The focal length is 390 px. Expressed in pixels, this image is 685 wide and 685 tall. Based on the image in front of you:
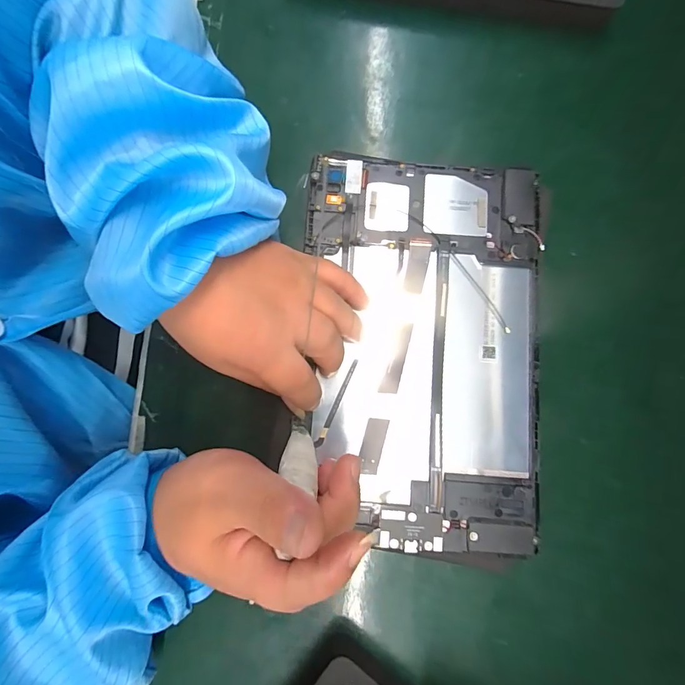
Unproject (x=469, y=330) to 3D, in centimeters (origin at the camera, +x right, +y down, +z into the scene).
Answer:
(8.0, -0.7, 24.6)

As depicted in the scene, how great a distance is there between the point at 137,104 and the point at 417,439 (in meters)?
0.22

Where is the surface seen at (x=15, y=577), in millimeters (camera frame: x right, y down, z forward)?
(-145, 105, 173)

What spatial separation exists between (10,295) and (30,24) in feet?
0.41

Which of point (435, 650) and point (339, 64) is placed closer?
point (435, 650)

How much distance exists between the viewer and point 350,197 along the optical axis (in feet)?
0.84

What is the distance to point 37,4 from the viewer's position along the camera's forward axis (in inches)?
6.72

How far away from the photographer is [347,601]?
24.6cm

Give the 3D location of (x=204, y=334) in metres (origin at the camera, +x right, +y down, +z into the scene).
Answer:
(-0.067, -0.004, 0.188)

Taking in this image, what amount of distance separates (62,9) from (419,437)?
273mm

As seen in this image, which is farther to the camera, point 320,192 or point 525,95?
point 525,95

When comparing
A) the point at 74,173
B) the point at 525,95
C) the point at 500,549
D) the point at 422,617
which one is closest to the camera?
the point at 74,173

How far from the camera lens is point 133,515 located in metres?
0.17

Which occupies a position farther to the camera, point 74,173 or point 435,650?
point 435,650

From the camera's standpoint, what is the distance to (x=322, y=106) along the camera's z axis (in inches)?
11.52

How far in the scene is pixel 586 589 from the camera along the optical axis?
0.25 meters

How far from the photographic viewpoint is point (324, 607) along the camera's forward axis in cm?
24.6

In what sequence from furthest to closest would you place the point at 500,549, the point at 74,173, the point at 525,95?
the point at 525,95 → the point at 500,549 → the point at 74,173

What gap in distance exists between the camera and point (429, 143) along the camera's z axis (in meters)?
0.29

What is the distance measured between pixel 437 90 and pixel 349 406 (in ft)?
0.80

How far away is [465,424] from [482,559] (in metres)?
0.08

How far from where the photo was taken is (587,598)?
0.24m

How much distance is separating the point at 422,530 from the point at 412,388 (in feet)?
0.27
